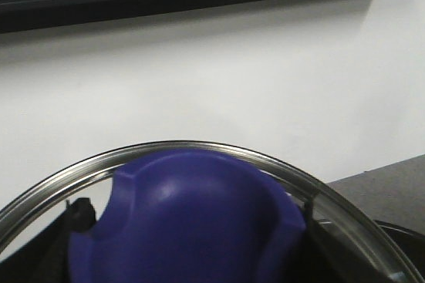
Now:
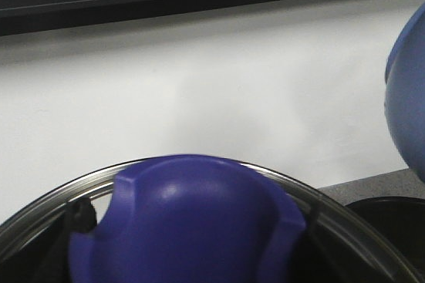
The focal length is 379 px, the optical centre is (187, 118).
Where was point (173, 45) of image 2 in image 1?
[88, 58]
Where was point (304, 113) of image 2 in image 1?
[239, 127]
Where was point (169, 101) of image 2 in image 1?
[88, 120]
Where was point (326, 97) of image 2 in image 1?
[261, 109]
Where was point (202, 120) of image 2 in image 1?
[129, 139]
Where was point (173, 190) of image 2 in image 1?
moved
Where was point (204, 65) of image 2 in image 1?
[127, 78]
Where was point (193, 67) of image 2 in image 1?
[114, 81]
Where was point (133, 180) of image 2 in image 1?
moved
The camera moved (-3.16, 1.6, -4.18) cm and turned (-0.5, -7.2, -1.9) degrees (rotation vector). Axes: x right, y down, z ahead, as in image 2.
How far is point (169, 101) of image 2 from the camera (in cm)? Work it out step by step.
In image 1: (88, 120)
Lens distortion: small
Without the rotation = (88, 120) rotated by (0.5, 7.2, 1.9) degrees = (138, 114)
Parallax in x = 138 - 169 = -31 px
Pixels from centre = 138 - 187 = -49 px
Depth = (focal length * move right - pixels from centre * move ahead) / parallax = (379 * (-3.16) - (-49) * (-4.18)) / (-31) = (-1197.64 - 204.82) / (-31) = -1402.46 / (-31) = 45.2 cm
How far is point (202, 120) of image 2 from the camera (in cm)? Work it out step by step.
In image 1: (129, 139)
Lens distortion: small
Without the rotation = (129, 139) rotated by (0.5, 7.2, 1.9) degrees = (176, 134)
Parallax in x = 176 - 202 = -26 px
Pixels from centre = 176 - 187 = -11 px
Depth = (focal length * move right - pixels from centre * move ahead) / parallax = (379 * (-3.16) - (-11) * (-4.18)) / (-26) = (-1197.64 - 45.98) / (-26) = -1243.62 / (-26) = 47.8 cm
